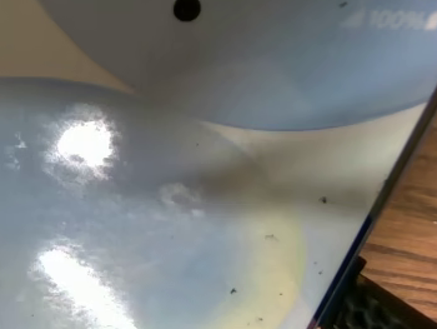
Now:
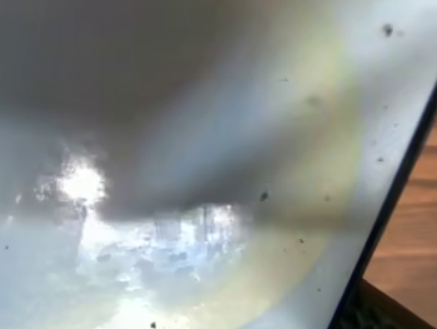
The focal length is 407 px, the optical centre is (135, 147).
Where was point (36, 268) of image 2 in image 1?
out of view
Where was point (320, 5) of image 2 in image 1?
out of view
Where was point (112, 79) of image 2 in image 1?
out of view
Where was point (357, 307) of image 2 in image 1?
on the gripper
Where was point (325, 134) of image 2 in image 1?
out of view
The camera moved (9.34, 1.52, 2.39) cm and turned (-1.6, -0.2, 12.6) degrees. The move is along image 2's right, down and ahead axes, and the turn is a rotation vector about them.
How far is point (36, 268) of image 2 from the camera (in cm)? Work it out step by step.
Match in image 1: out of view, so can't triangulate
Estimated depth ≈ 7.2 cm
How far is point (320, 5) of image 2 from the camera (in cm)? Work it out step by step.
Match in image 1: out of view, so can't triangulate
Estimated depth ≈ 5.1 cm
